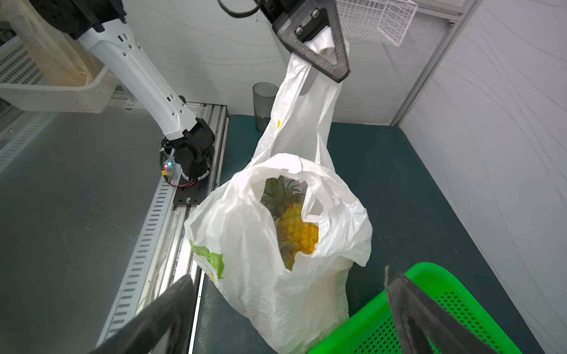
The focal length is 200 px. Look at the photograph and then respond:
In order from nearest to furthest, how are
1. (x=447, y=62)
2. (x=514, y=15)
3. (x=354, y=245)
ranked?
1. (x=354, y=245)
2. (x=514, y=15)
3. (x=447, y=62)

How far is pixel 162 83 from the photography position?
370mm

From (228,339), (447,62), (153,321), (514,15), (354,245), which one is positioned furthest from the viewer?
(447,62)

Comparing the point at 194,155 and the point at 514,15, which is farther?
the point at 514,15

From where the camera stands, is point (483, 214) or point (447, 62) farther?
point (447, 62)

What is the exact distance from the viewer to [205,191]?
1.698ft

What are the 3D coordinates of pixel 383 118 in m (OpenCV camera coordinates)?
(0.410, -0.223, 0.870)

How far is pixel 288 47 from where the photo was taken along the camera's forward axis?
0.705 ft

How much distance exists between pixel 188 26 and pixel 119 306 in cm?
66.4

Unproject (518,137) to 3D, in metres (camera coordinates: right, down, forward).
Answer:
(0.585, -0.085, 0.507)

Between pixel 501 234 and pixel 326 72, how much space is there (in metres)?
0.674

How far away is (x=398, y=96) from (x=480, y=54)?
254mm

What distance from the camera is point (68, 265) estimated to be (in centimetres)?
38.0

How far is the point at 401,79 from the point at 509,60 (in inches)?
11.30

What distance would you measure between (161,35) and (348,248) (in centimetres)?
73.9

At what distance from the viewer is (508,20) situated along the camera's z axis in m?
0.521

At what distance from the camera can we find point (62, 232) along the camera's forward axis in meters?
0.413

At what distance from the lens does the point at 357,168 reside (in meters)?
0.698

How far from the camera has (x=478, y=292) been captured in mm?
500

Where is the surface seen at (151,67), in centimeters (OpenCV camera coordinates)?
(-24.5, -17.5, 35.3)

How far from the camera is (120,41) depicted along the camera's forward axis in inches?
12.26

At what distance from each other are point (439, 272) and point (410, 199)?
314 millimetres

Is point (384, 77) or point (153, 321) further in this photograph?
point (384, 77)
